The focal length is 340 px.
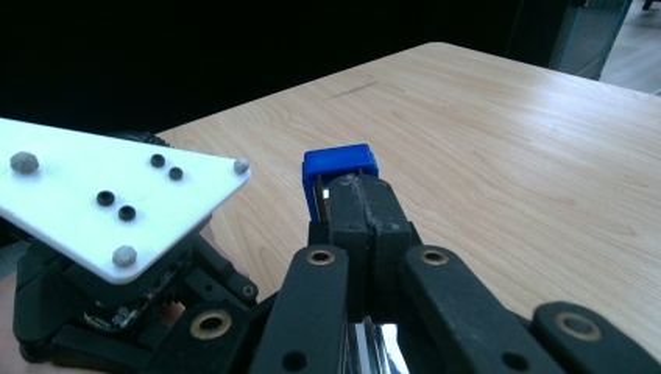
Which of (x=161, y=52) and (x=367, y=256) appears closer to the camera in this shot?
(x=367, y=256)

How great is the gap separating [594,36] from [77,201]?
1.996 meters

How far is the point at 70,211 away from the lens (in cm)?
8.8

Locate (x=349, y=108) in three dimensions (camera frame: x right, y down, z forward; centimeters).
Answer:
(2.6, -10.1, 43.7)

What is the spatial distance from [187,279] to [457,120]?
337 mm

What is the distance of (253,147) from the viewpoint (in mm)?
383

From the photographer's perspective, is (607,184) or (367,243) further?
(607,184)

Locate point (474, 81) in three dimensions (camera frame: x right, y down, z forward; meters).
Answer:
(0.199, -0.144, 0.464)

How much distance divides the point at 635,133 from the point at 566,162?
96 mm

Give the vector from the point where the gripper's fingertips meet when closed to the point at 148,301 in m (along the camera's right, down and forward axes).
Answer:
(-0.078, 0.038, 0.017)

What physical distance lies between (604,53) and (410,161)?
6.392 feet

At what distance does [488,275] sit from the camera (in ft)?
0.744

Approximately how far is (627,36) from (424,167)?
2.938 meters

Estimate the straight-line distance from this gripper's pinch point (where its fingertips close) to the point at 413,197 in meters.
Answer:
0.193

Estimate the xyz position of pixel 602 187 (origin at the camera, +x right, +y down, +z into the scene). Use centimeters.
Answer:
(22.9, 0.1, 28.2)

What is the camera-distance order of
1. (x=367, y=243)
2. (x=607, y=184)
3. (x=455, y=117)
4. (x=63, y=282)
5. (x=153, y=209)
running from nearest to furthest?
(x=367, y=243), (x=153, y=209), (x=63, y=282), (x=607, y=184), (x=455, y=117)

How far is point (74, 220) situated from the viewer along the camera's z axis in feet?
0.284

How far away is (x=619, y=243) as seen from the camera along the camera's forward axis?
23.6 cm

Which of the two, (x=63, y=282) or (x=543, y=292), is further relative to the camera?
(x=543, y=292)

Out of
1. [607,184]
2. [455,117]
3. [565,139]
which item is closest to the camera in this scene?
[607,184]

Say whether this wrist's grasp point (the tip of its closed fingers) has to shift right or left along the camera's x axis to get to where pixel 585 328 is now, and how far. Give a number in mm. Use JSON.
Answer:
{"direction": "right", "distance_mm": 33}

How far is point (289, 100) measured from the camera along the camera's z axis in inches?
18.54

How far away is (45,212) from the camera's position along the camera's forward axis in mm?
84

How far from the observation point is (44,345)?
0.370 feet

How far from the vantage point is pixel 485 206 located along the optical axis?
27.7 centimetres

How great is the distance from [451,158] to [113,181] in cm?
29.9

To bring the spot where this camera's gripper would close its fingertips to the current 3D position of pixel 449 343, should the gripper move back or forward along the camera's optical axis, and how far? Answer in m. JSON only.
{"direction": "back", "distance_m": 0.060}
